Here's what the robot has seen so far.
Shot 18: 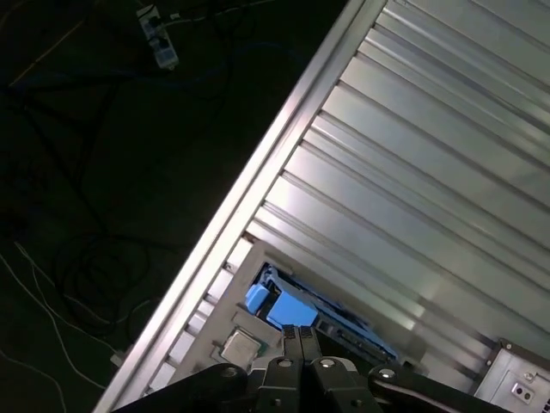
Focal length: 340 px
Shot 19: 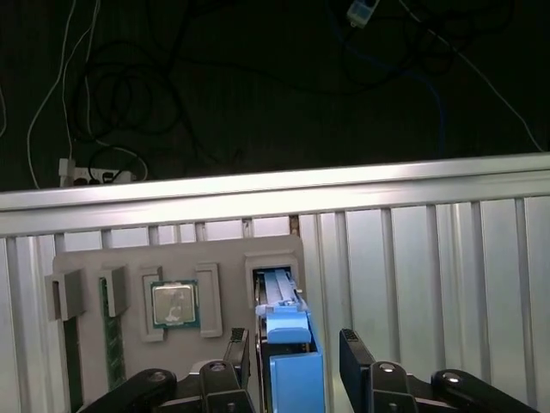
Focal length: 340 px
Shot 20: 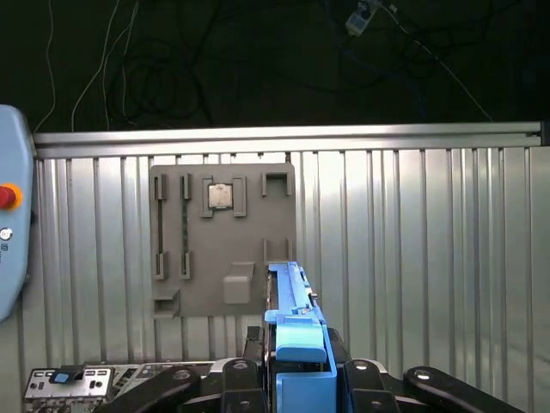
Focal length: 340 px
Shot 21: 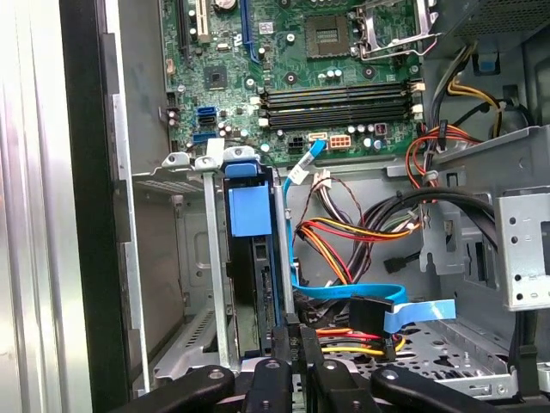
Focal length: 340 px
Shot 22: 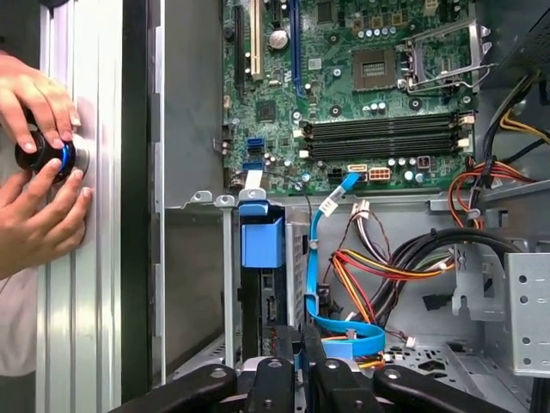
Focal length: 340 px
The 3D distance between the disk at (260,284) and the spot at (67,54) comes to 43.8 centimetres.
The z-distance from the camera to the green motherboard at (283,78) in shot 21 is 32.8 centimetres.
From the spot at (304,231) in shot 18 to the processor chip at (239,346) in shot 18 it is 13.7 centimetres.
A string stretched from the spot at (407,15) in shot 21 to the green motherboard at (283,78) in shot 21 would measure 13.6 centimetres.
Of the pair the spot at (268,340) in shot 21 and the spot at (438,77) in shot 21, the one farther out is the spot at (438,77) in shot 21.
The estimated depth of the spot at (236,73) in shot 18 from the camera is 122.2 centimetres.
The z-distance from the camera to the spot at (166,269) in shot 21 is 29.5 centimetres.
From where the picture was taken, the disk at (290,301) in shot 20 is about 16.6 centimetres away.
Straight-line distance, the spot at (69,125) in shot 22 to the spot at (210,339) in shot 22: 30.9 centimetres.
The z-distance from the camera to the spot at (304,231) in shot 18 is 37.3 centimetres.
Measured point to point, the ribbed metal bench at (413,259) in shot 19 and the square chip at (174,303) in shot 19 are 20.3 centimetres apart.
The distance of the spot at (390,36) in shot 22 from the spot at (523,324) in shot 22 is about 28.2 centimetres.
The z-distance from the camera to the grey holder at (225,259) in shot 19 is 28.1 centimetres.
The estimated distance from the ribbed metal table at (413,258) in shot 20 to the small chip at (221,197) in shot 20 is 29.7 centimetres.
